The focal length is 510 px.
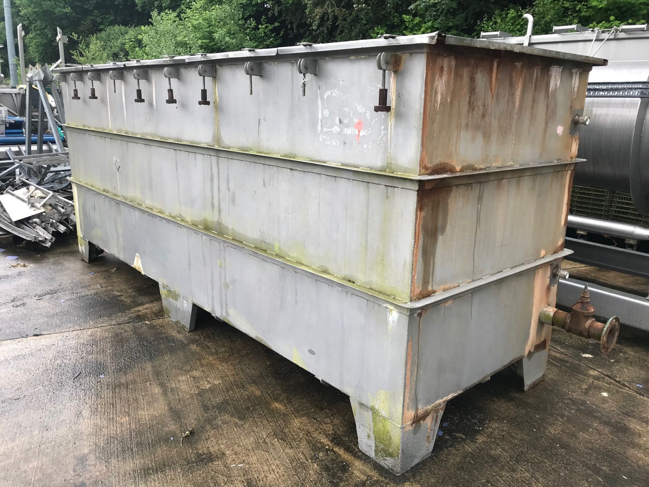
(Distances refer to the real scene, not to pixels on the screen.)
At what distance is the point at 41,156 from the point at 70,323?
486 centimetres

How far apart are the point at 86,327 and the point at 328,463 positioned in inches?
115

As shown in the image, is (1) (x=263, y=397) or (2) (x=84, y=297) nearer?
(1) (x=263, y=397)

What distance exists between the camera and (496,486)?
9.08 feet

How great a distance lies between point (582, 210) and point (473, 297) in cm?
290

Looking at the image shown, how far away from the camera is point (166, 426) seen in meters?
3.30

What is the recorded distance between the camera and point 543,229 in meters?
3.37

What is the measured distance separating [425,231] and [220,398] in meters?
2.01

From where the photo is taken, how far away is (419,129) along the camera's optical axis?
2.38 metres

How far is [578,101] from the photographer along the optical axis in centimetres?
333

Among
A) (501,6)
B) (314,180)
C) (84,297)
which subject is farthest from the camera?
(501,6)

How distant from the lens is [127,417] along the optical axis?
341 centimetres

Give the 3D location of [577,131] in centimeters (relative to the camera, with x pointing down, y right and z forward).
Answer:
(-74, 169, 341)

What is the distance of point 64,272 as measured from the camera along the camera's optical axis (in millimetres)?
6367

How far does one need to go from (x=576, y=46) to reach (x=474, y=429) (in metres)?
3.61

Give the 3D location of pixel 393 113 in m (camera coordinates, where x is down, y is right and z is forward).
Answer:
(-0.63, 0.34, 2.48)

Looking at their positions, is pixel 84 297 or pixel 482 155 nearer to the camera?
pixel 482 155

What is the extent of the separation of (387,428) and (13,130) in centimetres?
1695

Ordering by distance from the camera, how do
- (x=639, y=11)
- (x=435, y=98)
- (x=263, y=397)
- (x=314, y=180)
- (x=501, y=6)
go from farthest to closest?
(x=501, y=6)
(x=639, y=11)
(x=263, y=397)
(x=314, y=180)
(x=435, y=98)

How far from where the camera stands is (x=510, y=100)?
282 centimetres

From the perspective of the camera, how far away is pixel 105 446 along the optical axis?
3104 millimetres

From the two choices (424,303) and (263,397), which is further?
(263,397)

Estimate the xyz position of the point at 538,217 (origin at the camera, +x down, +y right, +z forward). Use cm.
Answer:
(-17, 138, 329)
